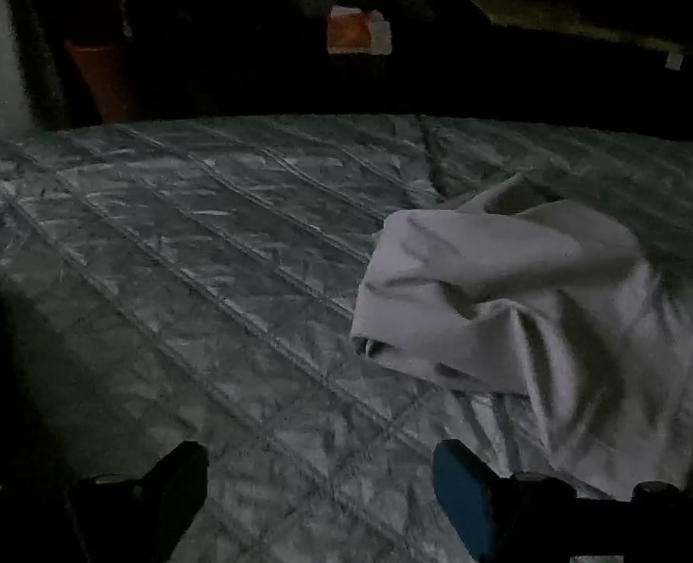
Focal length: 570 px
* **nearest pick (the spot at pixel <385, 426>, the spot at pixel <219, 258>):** the spot at pixel <385, 426>
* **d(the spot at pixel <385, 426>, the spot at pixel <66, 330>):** 22.8 centimetres
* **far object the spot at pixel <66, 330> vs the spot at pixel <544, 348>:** the spot at pixel <66, 330>
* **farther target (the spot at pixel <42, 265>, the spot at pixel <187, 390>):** the spot at pixel <42, 265>
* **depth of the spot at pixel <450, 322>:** 32.2 centimetres
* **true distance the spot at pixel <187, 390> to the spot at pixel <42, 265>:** 18.7 centimetres
